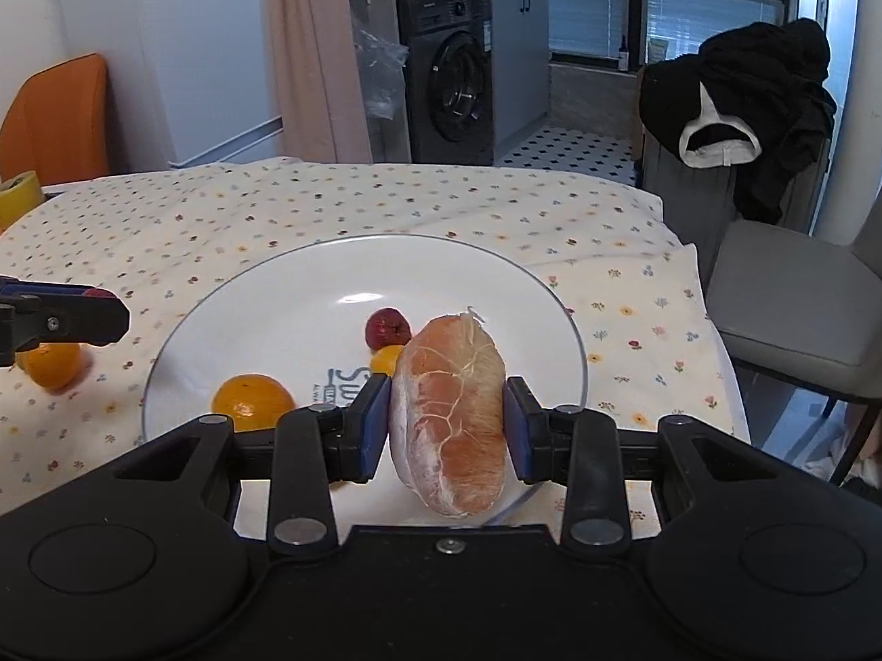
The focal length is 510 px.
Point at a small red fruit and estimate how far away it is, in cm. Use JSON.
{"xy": [387, 326], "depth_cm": 25.6}
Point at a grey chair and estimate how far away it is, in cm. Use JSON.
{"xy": [841, 304], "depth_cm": 71.8}
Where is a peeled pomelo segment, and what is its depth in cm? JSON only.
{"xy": [449, 414], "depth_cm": 11.9}
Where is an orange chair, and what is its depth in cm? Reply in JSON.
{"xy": [51, 119], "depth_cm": 93.8}
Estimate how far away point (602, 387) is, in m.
0.241
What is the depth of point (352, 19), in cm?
131.4
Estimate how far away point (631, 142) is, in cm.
244.9
